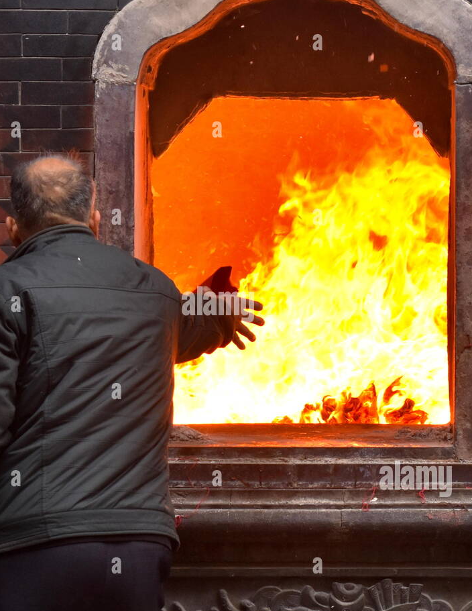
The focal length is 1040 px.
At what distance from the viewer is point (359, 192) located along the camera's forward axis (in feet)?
18.9

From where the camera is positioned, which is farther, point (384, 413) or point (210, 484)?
point (384, 413)

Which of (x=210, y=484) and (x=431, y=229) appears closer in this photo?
(x=210, y=484)

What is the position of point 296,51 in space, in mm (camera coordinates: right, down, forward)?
(309, -1311, 5437)

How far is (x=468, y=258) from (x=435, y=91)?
116 centimetres

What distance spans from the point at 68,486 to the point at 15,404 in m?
0.27

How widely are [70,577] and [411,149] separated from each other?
11.6 feet

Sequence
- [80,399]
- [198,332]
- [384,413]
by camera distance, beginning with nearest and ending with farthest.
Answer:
[80,399]
[198,332]
[384,413]

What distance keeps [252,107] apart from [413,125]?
1320 millimetres

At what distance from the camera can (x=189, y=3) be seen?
4.36 meters

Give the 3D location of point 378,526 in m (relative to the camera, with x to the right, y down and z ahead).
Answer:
(0.56, 0.87, 4.10)

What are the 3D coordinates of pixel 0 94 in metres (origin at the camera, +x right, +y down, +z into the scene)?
(-0.98, -0.88, 4.37)

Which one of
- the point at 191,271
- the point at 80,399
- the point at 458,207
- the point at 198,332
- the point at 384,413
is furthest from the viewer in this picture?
the point at 191,271

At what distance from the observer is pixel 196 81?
5168 mm

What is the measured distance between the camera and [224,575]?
13.8 ft

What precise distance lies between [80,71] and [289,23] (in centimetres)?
135

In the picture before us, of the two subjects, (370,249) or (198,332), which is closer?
(198,332)

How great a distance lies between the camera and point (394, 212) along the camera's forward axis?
5.55m

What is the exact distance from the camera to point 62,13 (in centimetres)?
439

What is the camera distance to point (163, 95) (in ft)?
16.6

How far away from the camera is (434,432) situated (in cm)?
453

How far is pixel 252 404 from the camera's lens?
5451mm

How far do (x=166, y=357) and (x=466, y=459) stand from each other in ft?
5.67
